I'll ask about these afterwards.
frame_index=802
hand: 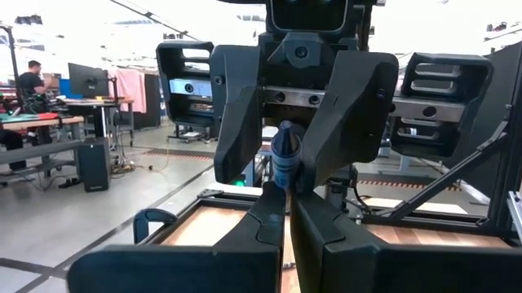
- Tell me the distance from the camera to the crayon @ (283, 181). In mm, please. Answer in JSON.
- {"answer_mm": 94}
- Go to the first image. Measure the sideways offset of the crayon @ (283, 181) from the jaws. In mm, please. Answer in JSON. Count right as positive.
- {"right_mm": -3}
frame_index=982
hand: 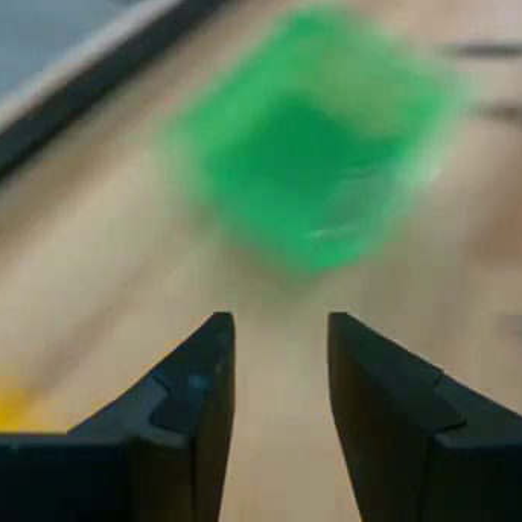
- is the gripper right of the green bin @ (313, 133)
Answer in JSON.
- {"answer": false}
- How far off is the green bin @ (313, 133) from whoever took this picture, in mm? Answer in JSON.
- {"answer_mm": 334}
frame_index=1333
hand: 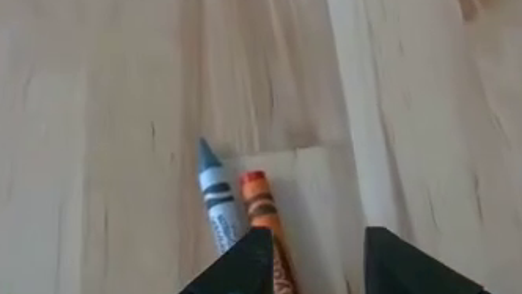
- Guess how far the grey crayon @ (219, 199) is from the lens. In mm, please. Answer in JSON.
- {"answer_mm": 153}
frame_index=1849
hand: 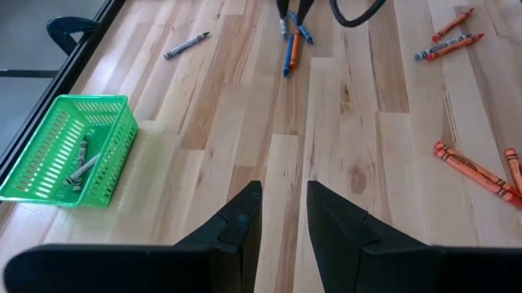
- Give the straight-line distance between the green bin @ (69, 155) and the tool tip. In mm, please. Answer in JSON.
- {"answer_mm": 391}
